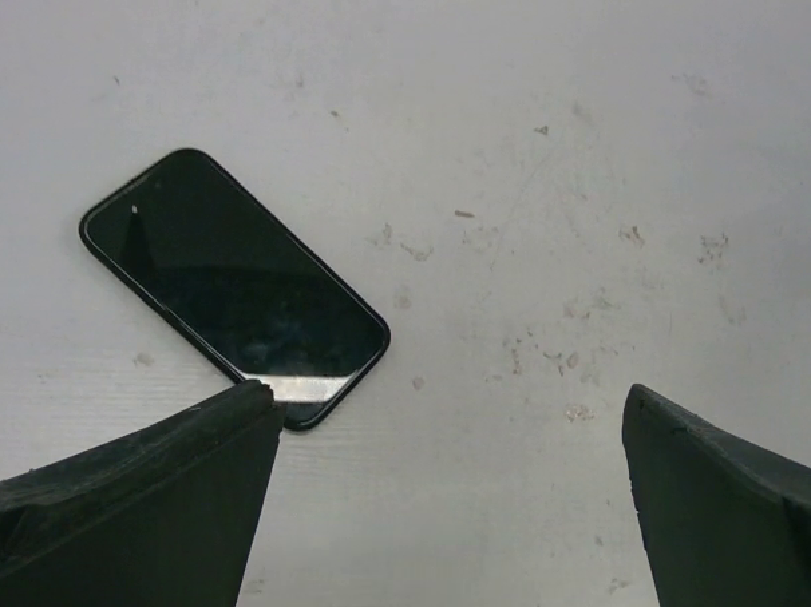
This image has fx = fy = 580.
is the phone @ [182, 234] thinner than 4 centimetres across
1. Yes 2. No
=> 2
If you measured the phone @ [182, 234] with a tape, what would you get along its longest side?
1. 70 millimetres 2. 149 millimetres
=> 2
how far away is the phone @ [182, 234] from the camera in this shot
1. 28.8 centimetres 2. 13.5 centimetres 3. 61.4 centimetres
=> 1
